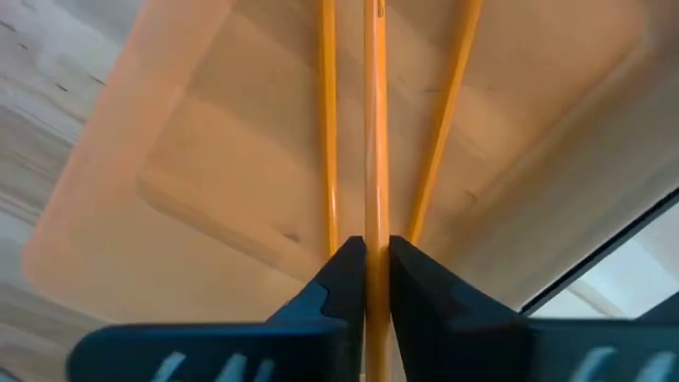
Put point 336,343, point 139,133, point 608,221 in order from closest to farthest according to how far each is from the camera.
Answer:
point 336,343, point 608,221, point 139,133

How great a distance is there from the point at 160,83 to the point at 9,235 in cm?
13.0

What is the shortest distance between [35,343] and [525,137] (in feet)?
1.117

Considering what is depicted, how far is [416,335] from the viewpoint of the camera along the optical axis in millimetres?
75

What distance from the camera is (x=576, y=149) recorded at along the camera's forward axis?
0.182 m

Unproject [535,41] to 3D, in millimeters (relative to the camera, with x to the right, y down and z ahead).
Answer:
(93, -73, 167)

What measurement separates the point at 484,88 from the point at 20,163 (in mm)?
240

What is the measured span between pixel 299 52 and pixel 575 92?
0.146m

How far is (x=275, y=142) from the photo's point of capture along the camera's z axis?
18.1cm

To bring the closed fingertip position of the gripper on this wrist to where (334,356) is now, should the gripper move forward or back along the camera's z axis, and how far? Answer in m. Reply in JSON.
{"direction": "back", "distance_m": 0.073}

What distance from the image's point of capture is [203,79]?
162 millimetres

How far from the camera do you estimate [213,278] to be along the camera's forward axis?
0.721 ft

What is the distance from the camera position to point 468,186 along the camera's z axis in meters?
0.204

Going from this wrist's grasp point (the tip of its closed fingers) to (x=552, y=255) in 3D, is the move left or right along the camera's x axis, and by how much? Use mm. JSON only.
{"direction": "right", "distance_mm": 87}

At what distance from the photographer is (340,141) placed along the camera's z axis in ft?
0.599

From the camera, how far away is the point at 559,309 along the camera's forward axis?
263 millimetres

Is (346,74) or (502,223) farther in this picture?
(502,223)

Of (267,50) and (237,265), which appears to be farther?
(237,265)

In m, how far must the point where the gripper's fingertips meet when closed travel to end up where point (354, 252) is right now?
0.020

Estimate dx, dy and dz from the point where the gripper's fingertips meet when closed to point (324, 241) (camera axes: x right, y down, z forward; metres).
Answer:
(-0.024, 0.012, 0.105)

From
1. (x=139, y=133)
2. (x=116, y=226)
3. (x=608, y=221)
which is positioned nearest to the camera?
(x=608, y=221)

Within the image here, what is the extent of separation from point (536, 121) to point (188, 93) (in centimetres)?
18.2

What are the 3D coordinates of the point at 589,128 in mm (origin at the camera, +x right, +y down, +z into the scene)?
(129, -33, 181)

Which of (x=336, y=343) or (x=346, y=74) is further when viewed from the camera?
(x=346, y=74)

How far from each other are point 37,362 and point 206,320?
124mm

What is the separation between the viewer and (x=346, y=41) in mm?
159

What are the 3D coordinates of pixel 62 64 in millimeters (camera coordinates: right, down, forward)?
(-128, -58, 154)
